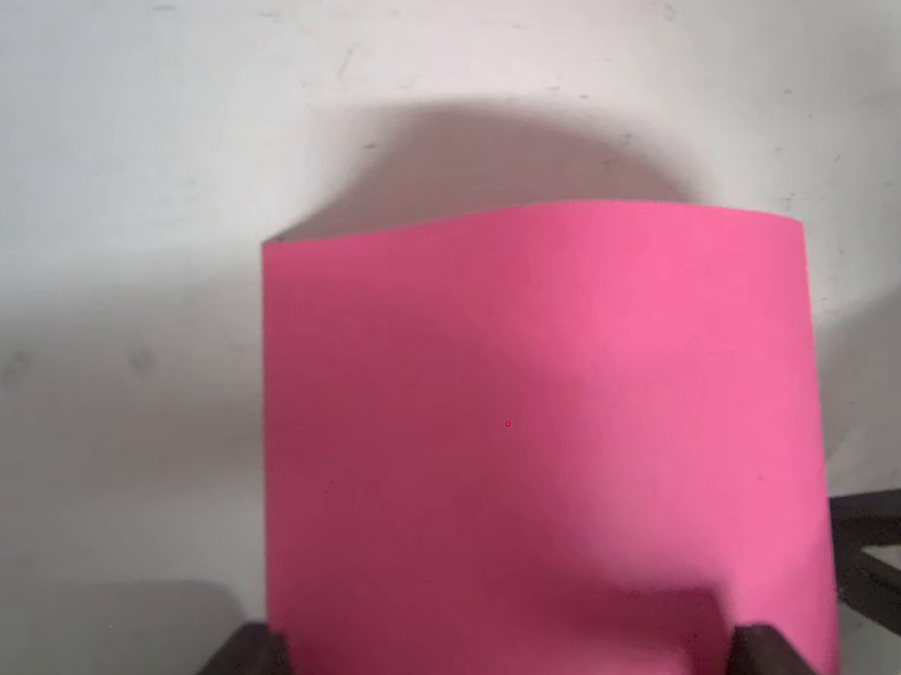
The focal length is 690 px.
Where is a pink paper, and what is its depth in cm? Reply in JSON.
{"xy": [551, 496], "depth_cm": 8.5}
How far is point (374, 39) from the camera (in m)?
0.12
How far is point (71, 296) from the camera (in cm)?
9.0
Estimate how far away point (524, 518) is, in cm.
8.4
